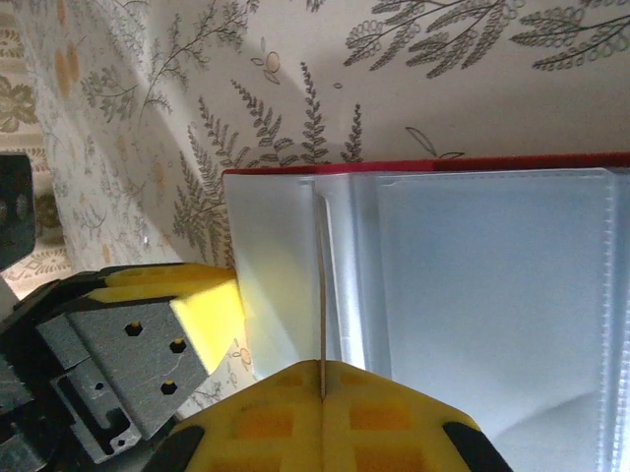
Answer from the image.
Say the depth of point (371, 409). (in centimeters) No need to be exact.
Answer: 7
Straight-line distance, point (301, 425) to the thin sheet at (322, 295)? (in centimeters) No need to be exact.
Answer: 7
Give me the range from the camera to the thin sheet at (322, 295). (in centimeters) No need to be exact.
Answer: 14
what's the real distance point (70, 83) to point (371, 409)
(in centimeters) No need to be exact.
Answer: 37
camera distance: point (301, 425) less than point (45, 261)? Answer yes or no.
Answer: yes
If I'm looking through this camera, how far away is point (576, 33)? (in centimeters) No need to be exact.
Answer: 8
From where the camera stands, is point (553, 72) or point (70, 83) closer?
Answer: point (553, 72)
